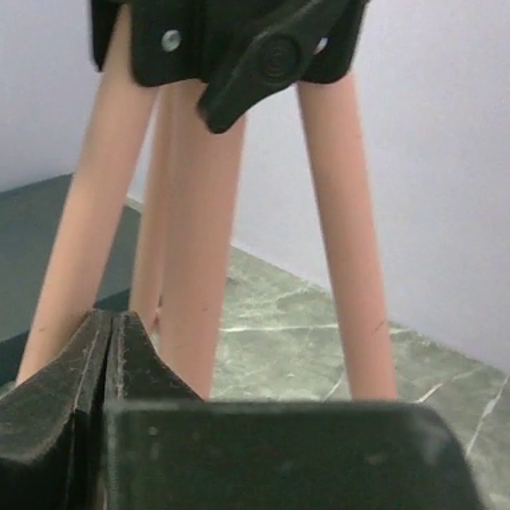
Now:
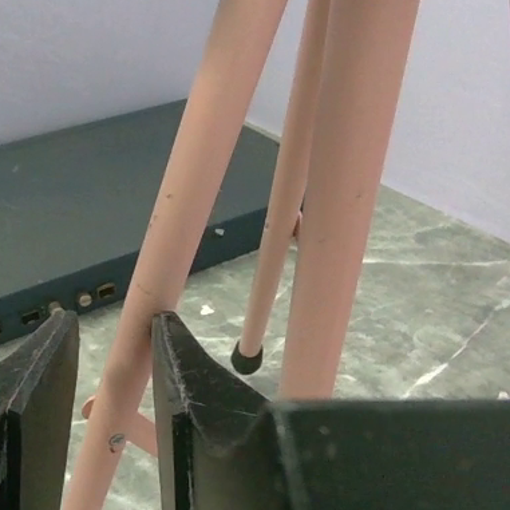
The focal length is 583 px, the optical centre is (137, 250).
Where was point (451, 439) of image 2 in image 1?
on the gripper
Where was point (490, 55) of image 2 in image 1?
hidden
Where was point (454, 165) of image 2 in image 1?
[306, 235]
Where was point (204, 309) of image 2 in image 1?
hidden
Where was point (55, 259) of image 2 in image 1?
out of view
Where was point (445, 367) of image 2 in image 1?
hidden
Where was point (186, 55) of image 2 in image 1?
[62, 134]
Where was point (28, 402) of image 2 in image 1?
on the gripper
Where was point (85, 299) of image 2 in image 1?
out of view
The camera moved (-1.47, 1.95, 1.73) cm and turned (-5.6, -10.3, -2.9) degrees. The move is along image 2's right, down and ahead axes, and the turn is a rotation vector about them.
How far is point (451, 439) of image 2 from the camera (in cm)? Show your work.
Same point in image 1: it moves with the camera, so can't triangulate
Depth by eye ~ 3.3 cm
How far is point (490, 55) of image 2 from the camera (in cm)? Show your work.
Same point in image 1: hidden, so can't triangulate
Depth by eye ~ 48.5 cm
